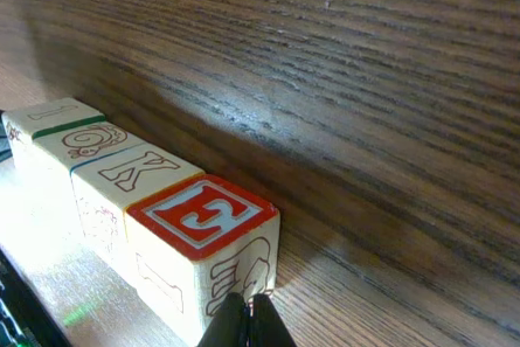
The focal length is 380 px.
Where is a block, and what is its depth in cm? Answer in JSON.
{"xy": [203, 227], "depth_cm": 9.1}
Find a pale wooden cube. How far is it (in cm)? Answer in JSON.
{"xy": [34, 122], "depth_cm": 13.7}
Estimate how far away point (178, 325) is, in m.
0.098
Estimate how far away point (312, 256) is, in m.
0.099
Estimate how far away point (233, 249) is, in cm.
8.7
